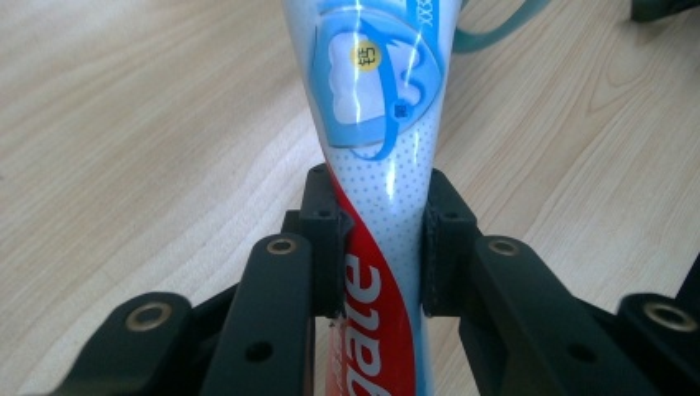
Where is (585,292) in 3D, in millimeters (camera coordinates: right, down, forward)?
(131, 53, 198)

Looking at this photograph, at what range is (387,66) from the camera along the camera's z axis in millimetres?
75

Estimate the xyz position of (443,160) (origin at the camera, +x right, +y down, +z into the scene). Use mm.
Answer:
(53, -22, 206)

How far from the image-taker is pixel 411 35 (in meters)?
0.074

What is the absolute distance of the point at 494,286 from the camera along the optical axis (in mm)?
64

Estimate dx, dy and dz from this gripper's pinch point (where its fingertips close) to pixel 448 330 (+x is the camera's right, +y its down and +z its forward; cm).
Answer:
(4.0, 6.6, 7.2)

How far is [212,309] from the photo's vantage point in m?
0.069

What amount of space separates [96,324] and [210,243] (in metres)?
0.061

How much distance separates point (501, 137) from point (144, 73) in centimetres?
20.7

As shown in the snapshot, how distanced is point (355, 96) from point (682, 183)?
25.6 centimetres

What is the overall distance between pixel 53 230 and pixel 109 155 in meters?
0.043

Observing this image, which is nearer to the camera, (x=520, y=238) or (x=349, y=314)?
(x=349, y=314)

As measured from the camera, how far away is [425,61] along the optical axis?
0.076 metres

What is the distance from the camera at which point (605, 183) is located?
217 millimetres

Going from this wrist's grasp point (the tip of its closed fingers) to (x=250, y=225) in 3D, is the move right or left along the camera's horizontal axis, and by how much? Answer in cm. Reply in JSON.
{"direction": "left", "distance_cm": 6.1}

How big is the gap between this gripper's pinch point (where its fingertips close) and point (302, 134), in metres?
0.102

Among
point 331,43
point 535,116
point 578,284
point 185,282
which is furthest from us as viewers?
point 535,116

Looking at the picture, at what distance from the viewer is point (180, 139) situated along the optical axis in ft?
0.622

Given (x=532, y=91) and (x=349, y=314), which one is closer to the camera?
(x=349, y=314)

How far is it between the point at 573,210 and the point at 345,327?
179 millimetres

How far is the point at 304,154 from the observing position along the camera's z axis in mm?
197

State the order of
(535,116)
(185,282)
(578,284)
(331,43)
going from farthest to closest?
(535,116)
(578,284)
(185,282)
(331,43)

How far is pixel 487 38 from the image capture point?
177mm

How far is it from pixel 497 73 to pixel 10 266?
0.281 metres

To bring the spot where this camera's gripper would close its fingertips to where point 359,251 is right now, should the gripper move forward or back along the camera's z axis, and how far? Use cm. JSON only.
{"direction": "back", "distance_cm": 2.6}

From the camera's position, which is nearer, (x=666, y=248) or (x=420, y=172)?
(x=420, y=172)

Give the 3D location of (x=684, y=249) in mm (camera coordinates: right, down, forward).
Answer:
(200, 31, 213)
